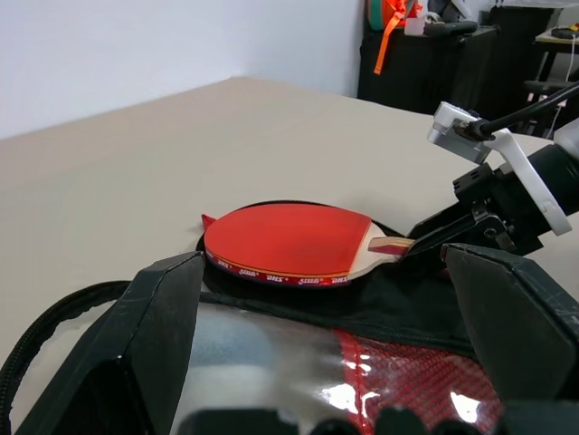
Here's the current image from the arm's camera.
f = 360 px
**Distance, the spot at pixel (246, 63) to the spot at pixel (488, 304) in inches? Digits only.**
37.3

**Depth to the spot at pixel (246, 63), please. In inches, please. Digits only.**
36.0

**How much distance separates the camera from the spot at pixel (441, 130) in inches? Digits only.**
9.2

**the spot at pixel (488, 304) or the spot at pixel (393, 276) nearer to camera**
spot at pixel (488, 304)

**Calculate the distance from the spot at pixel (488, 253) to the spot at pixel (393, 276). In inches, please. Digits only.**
8.1

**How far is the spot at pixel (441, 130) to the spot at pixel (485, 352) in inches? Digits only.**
7.2

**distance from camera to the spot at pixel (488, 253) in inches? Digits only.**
3.4

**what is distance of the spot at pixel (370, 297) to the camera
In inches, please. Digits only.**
10.6

